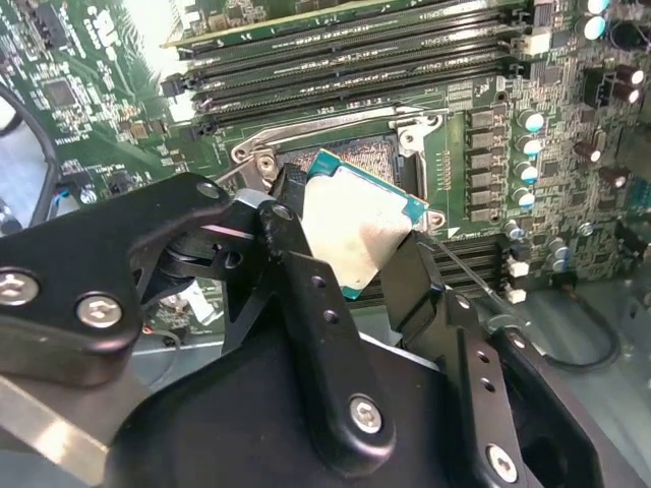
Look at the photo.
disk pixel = Not in the image.
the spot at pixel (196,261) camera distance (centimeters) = 10.2
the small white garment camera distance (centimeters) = Can't see any small white garment.
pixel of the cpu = (355,230)
